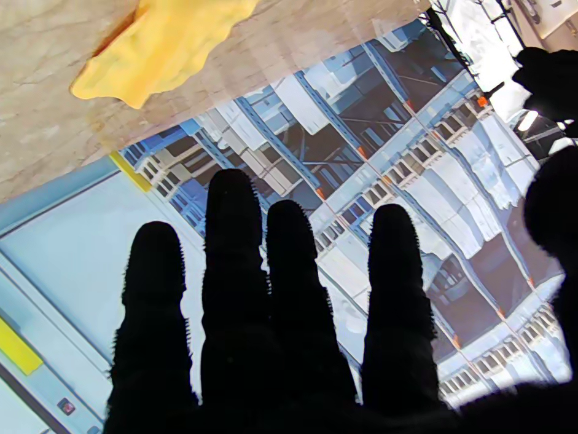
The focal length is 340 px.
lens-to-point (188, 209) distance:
18.5 in
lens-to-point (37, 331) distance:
14.4 in
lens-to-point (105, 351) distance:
15.1 in
